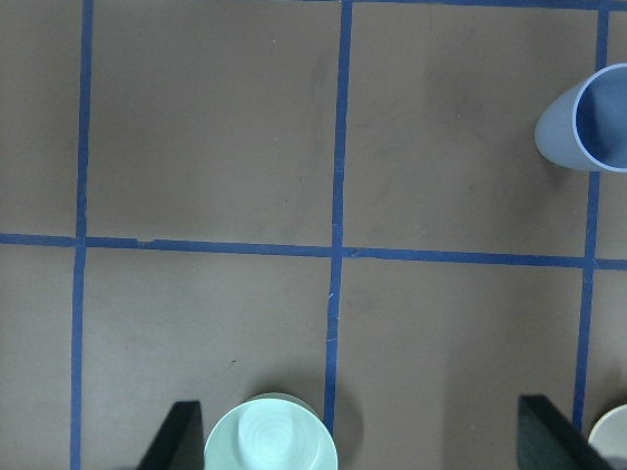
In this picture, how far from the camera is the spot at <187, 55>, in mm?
About 483 mm.
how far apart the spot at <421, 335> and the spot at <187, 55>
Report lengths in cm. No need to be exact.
About 35 cm.
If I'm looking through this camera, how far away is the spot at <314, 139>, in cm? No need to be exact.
About 49 cm.
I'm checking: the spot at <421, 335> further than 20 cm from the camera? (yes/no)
Yes.
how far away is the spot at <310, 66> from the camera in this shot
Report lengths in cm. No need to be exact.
About 48 cm.
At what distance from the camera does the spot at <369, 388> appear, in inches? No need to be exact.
About 20 in.
